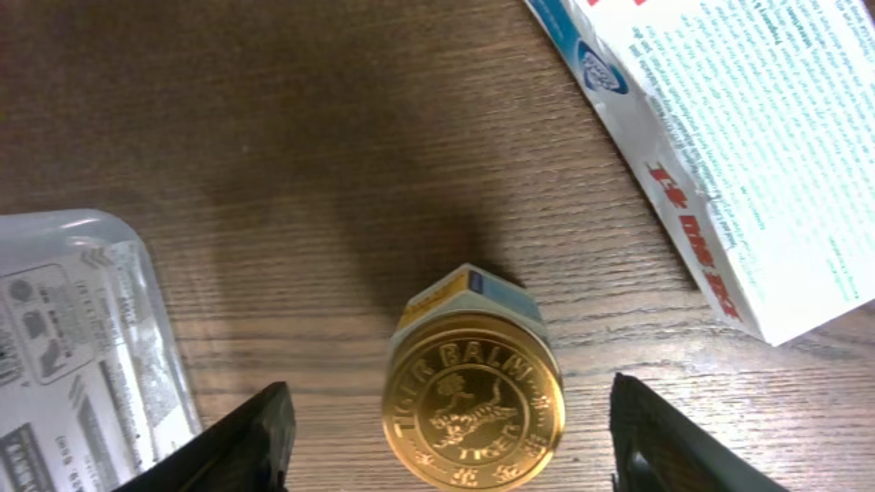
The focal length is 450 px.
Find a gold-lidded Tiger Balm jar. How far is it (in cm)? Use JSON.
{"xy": [472, 395], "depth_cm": 9.1}
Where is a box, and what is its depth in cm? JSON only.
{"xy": [728, 82], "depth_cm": 9.3}
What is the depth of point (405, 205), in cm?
13.9
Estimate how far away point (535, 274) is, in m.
0.14
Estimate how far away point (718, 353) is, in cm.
13.8
